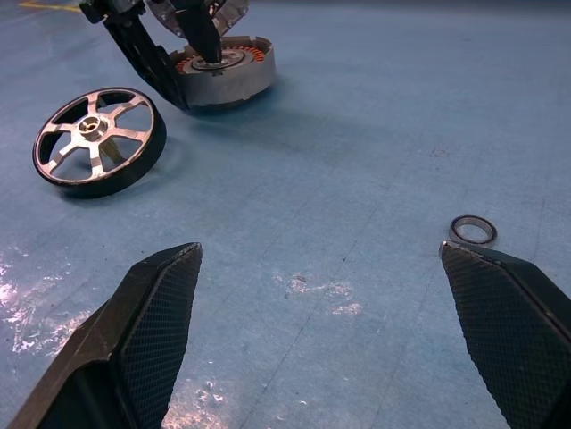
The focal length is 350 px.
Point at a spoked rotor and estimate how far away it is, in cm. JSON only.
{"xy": [92, 127], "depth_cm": 23.5}
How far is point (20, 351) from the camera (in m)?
0.15
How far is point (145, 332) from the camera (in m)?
0.07
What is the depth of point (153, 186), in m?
0.23
